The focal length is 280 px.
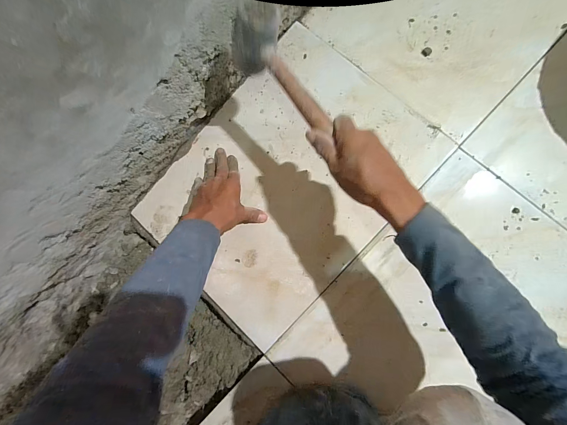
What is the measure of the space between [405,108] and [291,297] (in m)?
0.393

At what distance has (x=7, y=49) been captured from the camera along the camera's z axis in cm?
23.7

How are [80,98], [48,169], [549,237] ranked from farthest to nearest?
[549,237] → [48,169] → [80,98]

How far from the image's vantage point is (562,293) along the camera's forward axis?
0.437 meters

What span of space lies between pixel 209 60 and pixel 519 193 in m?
0.547

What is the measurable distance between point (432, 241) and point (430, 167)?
245 mm

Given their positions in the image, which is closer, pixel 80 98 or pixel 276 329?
pixel 80 98

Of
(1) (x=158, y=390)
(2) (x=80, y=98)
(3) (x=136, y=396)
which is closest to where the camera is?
(3) (x=136, y=396)

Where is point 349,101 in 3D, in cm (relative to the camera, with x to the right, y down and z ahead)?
(12.1, -20.1, 50.0)

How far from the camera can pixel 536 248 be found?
0.443 meters

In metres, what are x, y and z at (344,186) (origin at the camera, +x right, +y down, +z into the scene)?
(0.074, -0.031, 0.332)

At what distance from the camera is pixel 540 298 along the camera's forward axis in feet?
1.417

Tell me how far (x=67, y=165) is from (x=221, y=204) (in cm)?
20.4

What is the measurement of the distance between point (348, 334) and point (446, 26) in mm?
574

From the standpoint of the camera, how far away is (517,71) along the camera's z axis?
470mm

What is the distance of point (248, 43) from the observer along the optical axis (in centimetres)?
34.6

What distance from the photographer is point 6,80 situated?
0.252 metres

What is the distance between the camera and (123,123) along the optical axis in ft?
1.248

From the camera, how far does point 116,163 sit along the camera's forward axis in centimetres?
42.4

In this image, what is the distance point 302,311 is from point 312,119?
1.069 feet

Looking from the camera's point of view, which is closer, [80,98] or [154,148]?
[80,98]

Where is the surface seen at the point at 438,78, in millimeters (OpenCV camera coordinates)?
(278, -240, 494)

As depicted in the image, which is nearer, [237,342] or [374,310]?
[374,310]
